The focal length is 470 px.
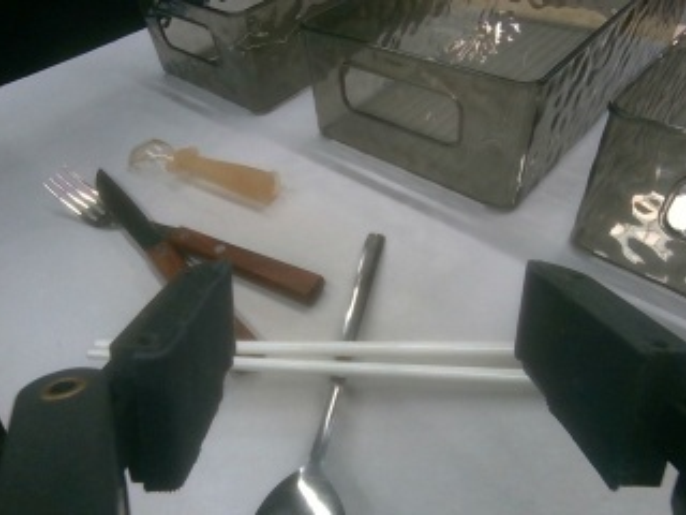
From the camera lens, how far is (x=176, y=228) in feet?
0.870

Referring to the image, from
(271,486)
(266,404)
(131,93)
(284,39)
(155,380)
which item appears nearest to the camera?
(155,380)

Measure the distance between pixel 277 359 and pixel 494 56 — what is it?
320 mm

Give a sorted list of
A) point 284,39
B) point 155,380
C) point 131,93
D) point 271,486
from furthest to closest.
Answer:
point 131,93
point 284,39
point 271,486
point 155,380

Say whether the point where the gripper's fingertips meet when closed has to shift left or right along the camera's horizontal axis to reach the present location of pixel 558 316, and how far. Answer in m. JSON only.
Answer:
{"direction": "right", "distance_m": 0.033}

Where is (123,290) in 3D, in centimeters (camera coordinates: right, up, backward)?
(-11.9, -1.8, -24.9)

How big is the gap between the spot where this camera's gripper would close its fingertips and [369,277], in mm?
123

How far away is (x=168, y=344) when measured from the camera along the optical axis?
0.068 m

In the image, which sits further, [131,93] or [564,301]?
[131,93]

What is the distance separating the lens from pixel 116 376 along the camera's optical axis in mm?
67

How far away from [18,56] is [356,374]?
75.9 cm

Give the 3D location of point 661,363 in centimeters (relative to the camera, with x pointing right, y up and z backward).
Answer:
(4.5, -1.5, -6.7)

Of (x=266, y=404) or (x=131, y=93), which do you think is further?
(x=131, y=93)

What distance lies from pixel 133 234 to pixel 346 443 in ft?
0.569

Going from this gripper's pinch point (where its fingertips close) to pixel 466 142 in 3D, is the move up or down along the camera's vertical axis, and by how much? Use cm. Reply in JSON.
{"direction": "up", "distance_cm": 6.7}

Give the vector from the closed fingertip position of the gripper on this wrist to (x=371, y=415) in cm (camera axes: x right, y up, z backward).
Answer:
(0.5, -5.7, -7.6)

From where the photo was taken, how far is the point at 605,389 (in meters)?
0.075

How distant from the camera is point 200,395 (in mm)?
80

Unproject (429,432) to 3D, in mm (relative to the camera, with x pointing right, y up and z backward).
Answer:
(34, -68, -182)

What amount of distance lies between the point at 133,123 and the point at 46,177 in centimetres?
8.0

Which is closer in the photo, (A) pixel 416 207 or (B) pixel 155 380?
(B) pixel 155 380

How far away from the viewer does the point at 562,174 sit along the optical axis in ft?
0.913

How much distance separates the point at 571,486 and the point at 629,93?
159 mm

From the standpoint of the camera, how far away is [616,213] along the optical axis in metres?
0.209

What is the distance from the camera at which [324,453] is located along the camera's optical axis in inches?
7.00

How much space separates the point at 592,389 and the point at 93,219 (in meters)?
0.292

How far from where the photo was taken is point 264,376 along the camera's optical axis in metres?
0.205
